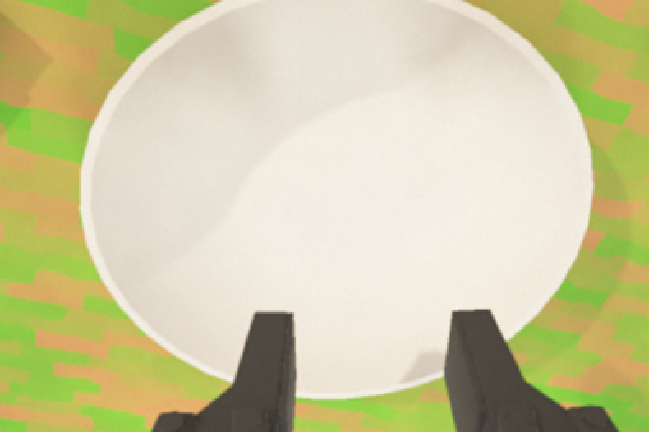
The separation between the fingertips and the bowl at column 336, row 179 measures 6.6 cm.
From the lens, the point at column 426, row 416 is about 26.2 cm away.
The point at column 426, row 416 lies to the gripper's right.
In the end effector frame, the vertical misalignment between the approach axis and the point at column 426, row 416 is 13.2 cm down.
